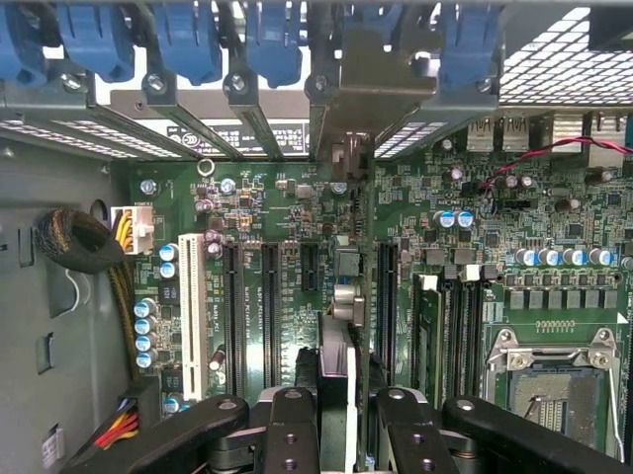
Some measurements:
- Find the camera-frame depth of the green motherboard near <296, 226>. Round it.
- 0.21 m
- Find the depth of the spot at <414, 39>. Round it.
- 0.09 m
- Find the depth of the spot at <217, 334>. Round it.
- 0.21 m
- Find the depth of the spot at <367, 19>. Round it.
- 0.08 m
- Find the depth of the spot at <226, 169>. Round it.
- 0.20 m
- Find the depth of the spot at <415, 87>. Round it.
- 0.09 m
